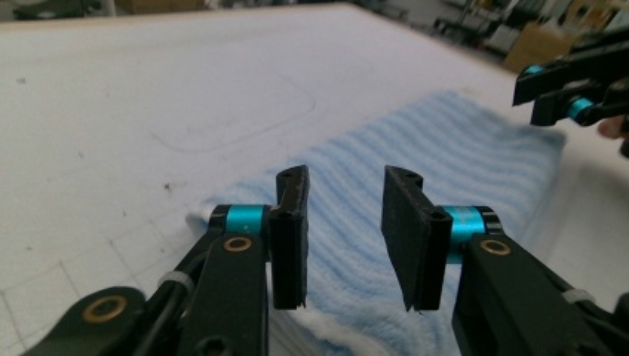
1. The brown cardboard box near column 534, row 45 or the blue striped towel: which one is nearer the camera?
the blue striped towel
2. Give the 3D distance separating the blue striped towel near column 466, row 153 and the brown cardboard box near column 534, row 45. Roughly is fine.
3019 mm
